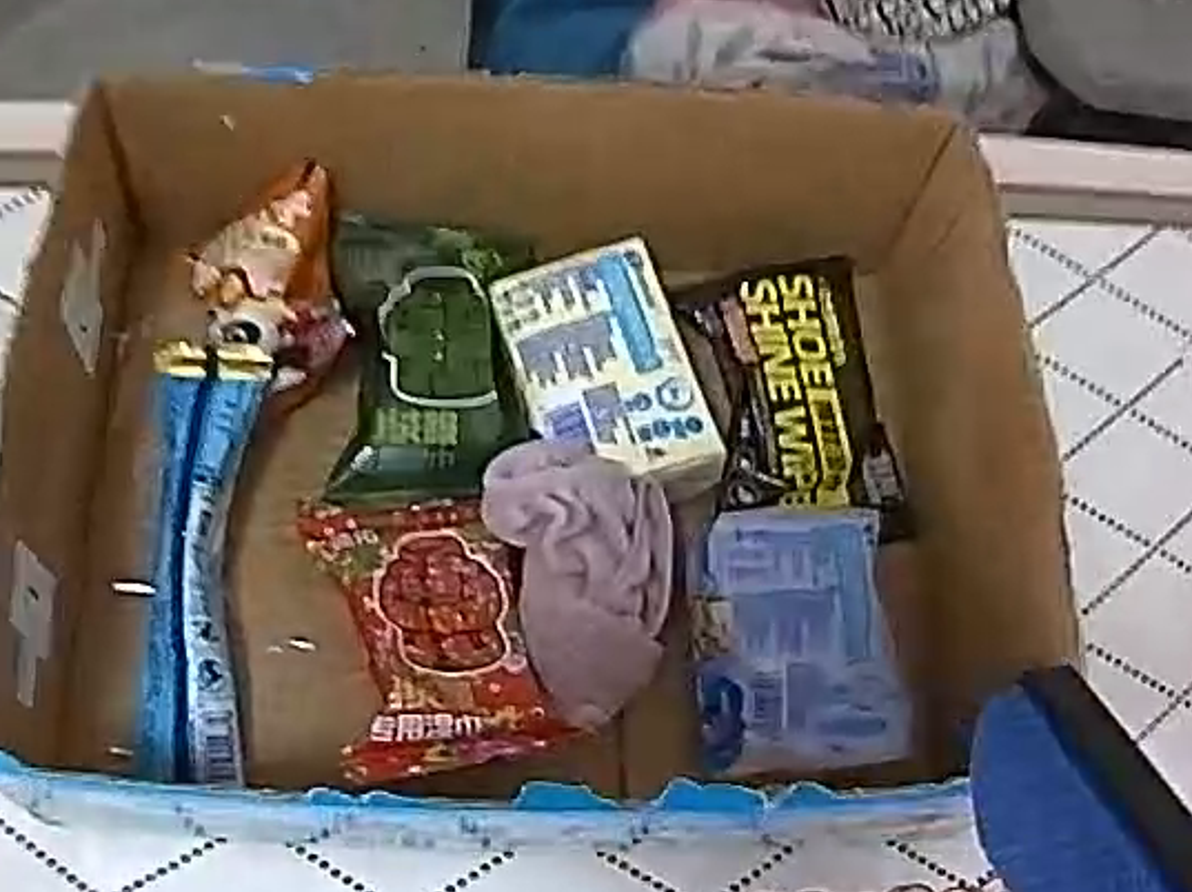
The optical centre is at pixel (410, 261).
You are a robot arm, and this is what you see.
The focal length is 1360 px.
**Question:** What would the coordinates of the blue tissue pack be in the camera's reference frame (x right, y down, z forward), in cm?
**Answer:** [12.3, 11.8, 42.7]

